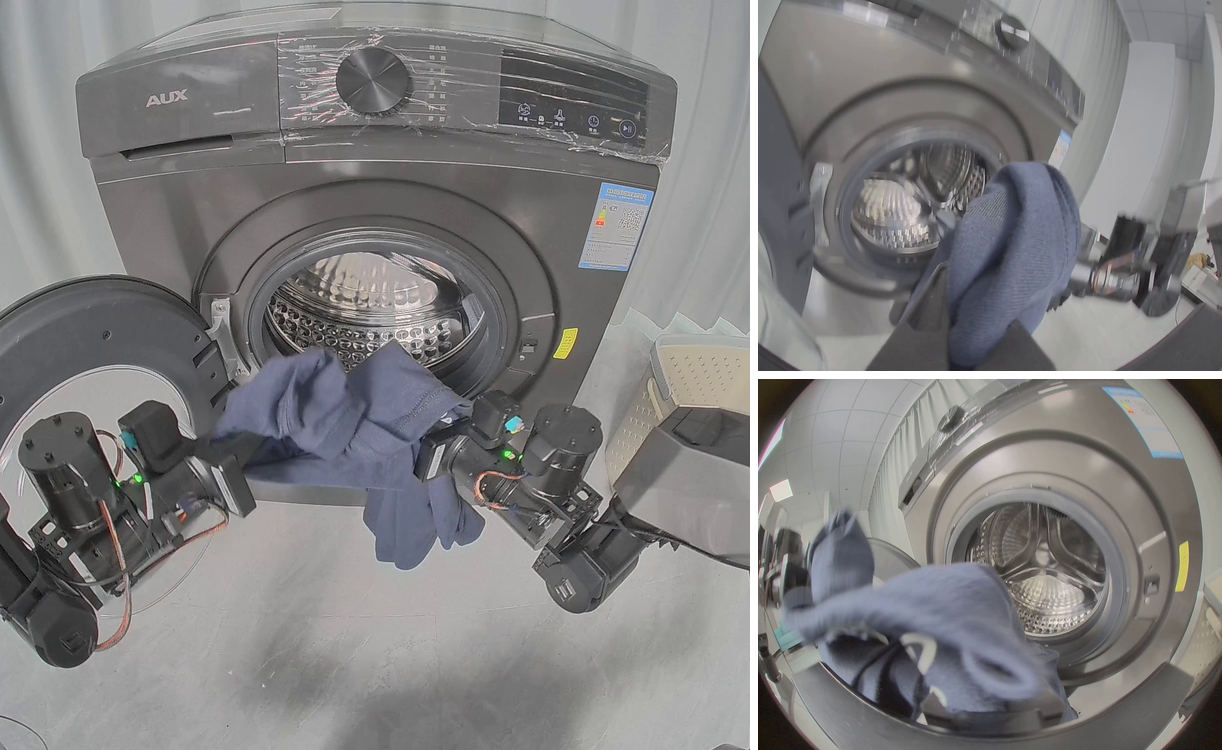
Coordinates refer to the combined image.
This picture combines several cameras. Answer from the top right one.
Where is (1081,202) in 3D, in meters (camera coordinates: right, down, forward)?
(1.251, 0.241, 2.356)

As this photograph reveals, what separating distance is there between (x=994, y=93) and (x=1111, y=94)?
7.684ft

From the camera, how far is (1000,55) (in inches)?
8.65

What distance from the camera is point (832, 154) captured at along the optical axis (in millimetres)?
161

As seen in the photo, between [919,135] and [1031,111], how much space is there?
0.21 m

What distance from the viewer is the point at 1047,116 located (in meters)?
0.34

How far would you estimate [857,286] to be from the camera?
0.25 metres

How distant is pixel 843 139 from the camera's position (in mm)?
162

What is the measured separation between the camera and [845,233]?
20.6cm

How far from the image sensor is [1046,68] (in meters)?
0.29

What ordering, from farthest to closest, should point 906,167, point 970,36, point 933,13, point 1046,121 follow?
point 906,167 → point 1046,121 → point 970,36 → point 933,13

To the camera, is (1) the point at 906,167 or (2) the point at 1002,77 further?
(1) the point at 906,167

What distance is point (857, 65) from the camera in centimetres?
13.0

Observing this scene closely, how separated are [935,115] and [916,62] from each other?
75 millimetres

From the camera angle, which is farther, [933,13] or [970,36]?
[970,36]

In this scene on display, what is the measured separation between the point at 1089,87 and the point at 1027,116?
5.270ft

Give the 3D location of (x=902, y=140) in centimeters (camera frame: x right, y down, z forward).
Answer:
(-11.1, -5.7, 20.3)
